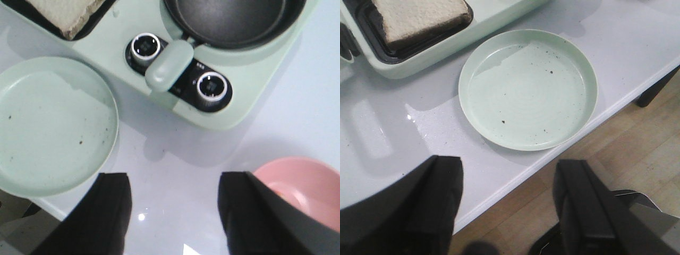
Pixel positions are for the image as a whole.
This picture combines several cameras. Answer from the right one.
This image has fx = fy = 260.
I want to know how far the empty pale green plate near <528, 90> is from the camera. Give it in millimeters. 363 millimetres
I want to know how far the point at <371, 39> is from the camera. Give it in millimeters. 336 millimetres
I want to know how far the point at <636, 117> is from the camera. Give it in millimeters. 1135 millimetres
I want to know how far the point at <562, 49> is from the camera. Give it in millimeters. 383 millimetres
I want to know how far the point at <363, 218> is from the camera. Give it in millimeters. 67 millimetres
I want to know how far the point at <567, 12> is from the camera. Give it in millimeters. 425 millimetres
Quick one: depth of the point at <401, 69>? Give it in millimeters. 323 millimetres
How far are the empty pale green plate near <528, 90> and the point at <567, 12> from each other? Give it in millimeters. 161 millimetres
